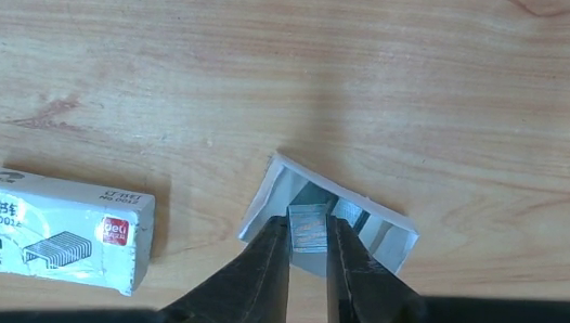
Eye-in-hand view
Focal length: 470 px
[request] I want to know how far the spot at (481,224) is from the camera. In millimetres, please. Number only.
[reply] 166
[request] How far back from the lens is the small white open tray at (379,228)? In millimetres, please. Number only.
[reply] 157
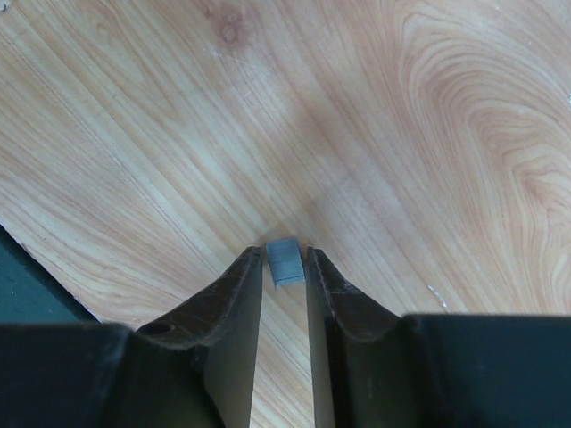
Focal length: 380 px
[request] I want to know how far the spot at (153,259) is from the camera. In millimetres, please. Number only.
[reply] 152
[request] How far back from the lens is the staples at (286,260)? In millimetres, please. Number only.
[reply] 151
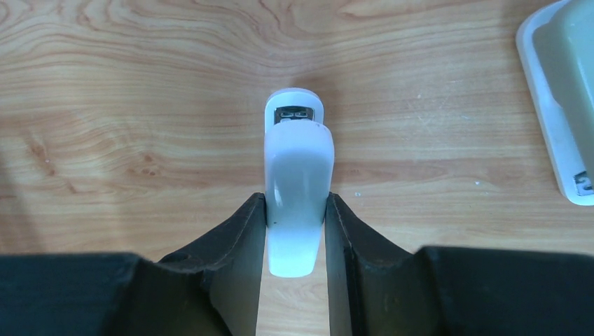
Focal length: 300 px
[request] I want to know how far the white stapler at (297,175) is from the camera. In millimetres, please. Number only.
[reply] 120
[request] How far back from the lens is the spot at (29,34)? In millimetres, please. Number only.
[reply] 192
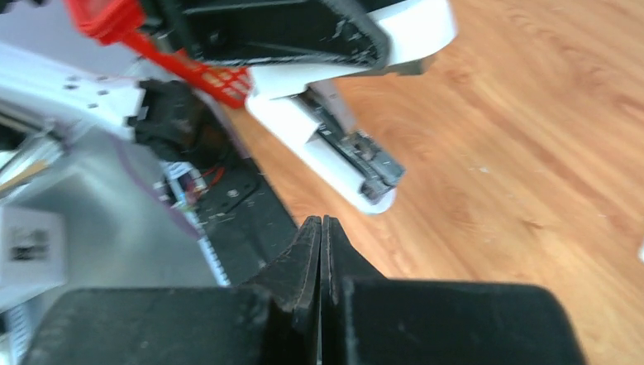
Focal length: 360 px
[request] I want to know how far the stapler at (337,152) is from the camera. In millimetres, please. Number only.
[reply] 198
[request] How far back from the lens is the spot at (502,31)? In millimetres, please. Number only.
[reply] 438
